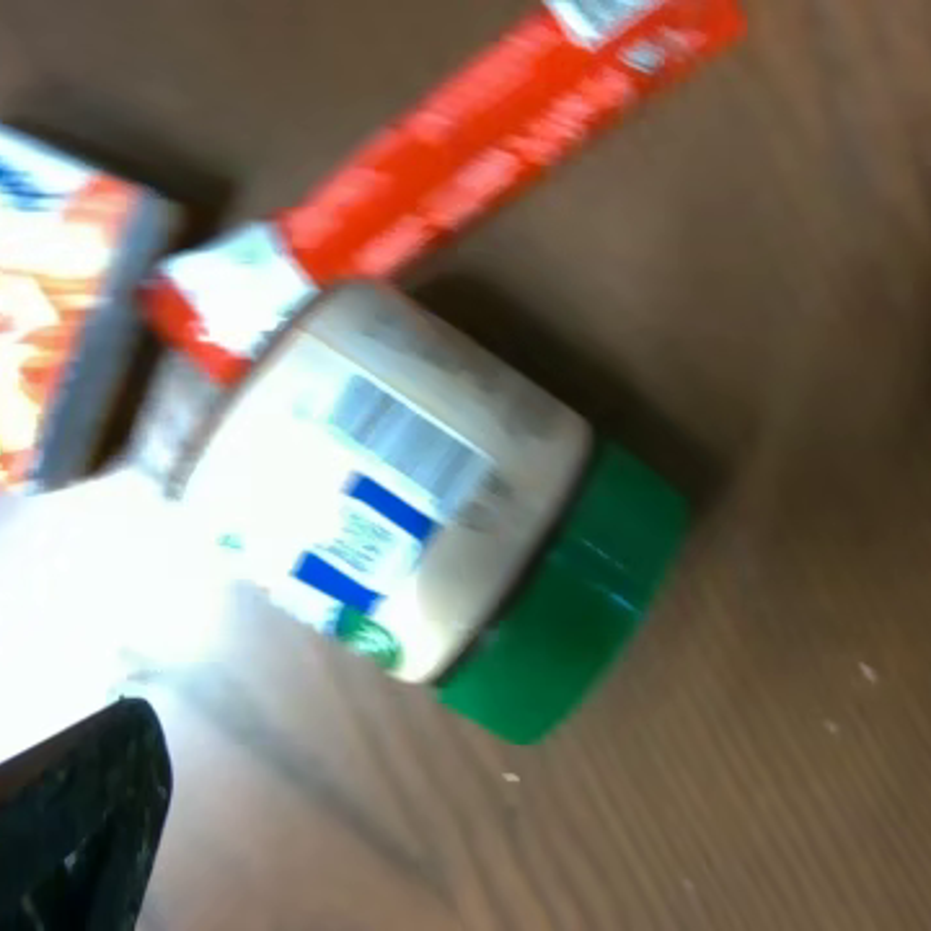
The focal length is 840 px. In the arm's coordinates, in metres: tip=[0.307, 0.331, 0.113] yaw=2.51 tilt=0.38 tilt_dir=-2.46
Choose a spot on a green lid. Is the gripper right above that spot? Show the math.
Green lid: at (539, 658)
Going straight down, the gripper lands at: (541, 630)
Offset right in the image ≈ 0.001 m
Offset up in the image ≈ -0.006 m
Image right, in the arm's axes = (cos(yaw), sin(yaw)) = (cos(2.51), sin(2.51)) = (-0.807, 0.590)
Image up, in the arm's axes = (-sin(yaw), cos(yaw)) = (-0.590, -0.807)
Move = offset right × image right + offset up × image up = 0.001 × (-0.807, 0.590) + (-0.006) × (-0.590, -0.807) = (0.003, 0.005) m
Target = tip + move = (0.307, 0.331) + (0.003, 0.005) = (0.310, 0.336) m
Length of the move = √(0.003² + 0.005²) = 0.006 m
Lined up (within 0.02 m)? 0.006 < 0.02, so yes
